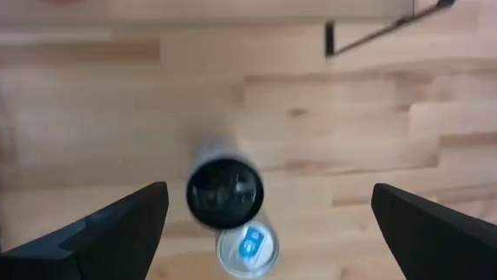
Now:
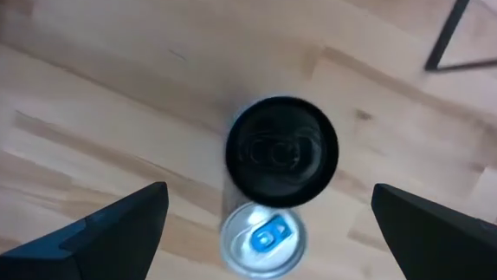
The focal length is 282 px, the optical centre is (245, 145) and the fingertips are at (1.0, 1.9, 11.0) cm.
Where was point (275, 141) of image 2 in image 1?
[219, 187]
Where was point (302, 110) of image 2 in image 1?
[230, 164]
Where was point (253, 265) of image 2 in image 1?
[254, 267]
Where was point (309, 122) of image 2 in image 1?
[237, 171]
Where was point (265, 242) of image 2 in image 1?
[250, 248]
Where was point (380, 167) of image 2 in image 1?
[333, 144]
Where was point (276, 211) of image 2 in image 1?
[246, 225]
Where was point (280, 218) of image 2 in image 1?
[252, 228]
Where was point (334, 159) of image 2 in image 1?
[260, 181]
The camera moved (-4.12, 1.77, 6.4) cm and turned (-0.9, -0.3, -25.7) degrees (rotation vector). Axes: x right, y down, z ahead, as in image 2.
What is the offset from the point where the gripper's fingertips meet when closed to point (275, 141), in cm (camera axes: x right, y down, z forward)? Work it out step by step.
Same point in image 1: (219, 187)
Lens distortion: small
Without the rotation = (219, 187) rotated by (0.9, 0.3, 25.7) degrees = (206, 168)
Shift in x = 206 - 275 = -69 px
Pixels from centre = 206 - 245 = -39 px
Depth = (focal length * move right - pixels from centre * move ahead) / shift = (282 * (-4.12) - (-39) * 6.4) / (-69) = (-1161.84 - (-249.6)) / (-69) = -912.24 / (-69) = 13.2 cm
Right of the camera = (x - centre x) * depth / focal length = (275 - 245) * 13.2 / 282 = 1.4 cm
Down from the camera = (y - centre y) * depth / focal length = (141 - 145) * 13.2 / 282 = -0.2 cm
Offset = (right, down, depth) - fingertips = (1.4, -0.2, 13.2) - (1.0, 1.9, 11.0) = (0.4, -2.1, 2.2) cm
Between the fingers? no
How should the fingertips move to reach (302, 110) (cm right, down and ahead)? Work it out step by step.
Same point in image 1: (230, 164)
Lens distortion: small
Without the rotation = (230, 164) rotated by (0.9, 0.3, 25.7) degrees = (226, 152)
Shift in x = 226 - 302 = -76 px
Pixels from centre = 226 - 245 = -19 px
Depth = (focal length * move right - pixels from centre * move ahead) / shift = (282 * (-4.12) - (-19) * 6.4) / (-76) = (-1161.84 - (-121.6)) / (-76) = -1040.24 / (-76) = 13.7 cm
Right of the camera = (x - centre x) * depth / focal length = (302 - 245) * 13.7 / 282 = 2.8 cm
Down from the camera = (y - centre y) * depth / focal length = (110 - 145) * 13.7 / 282 = -1.7 cm
Offset = (right, down, depth) - fingertips = (2.8, -1.7, 13.7) - (1.0, 1.9, 11.0) = (1.8, -3.6, 2.7) cm
Between the fingers? no
